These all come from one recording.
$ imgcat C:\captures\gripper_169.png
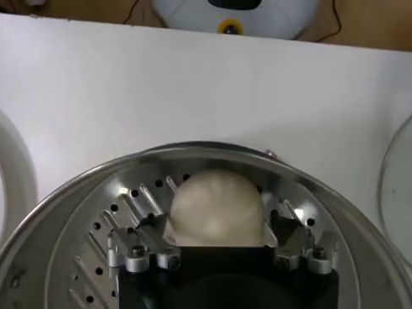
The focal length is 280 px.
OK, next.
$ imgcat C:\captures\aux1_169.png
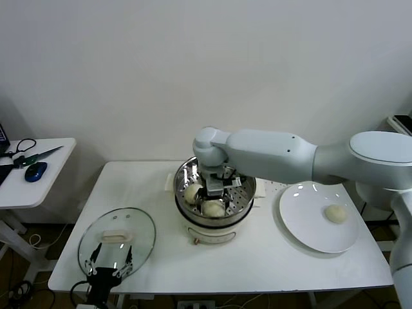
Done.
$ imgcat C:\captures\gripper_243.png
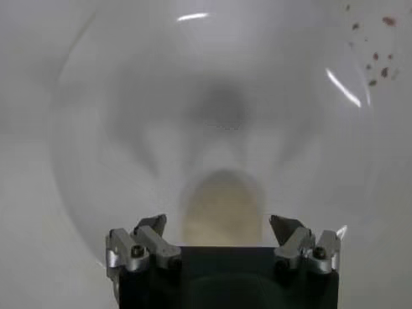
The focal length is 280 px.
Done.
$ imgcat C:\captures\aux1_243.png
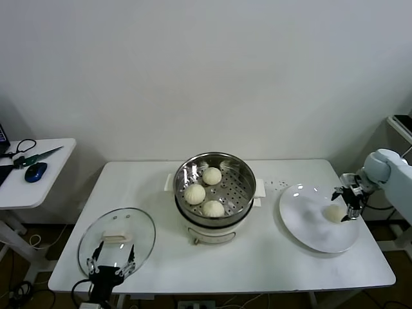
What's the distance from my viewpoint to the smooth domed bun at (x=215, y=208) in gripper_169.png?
About 0.202 m

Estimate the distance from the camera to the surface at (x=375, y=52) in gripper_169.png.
About 0.372 m

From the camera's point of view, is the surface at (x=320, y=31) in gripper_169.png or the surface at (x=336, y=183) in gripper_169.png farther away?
The surface at (x=320, y=31) in gripper_169.png

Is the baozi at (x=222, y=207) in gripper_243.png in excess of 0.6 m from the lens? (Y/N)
N

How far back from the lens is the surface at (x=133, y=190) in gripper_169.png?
About 0.241 m

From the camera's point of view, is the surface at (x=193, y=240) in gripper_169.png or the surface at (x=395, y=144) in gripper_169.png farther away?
The surface at (x=395, y=144) in gripper_169.png

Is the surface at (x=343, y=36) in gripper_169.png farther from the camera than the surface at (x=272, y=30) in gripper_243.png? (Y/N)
Y

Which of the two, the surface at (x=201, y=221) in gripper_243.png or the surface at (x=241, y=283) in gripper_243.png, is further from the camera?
The surface at (x=201, y=221) in gripper_243.png

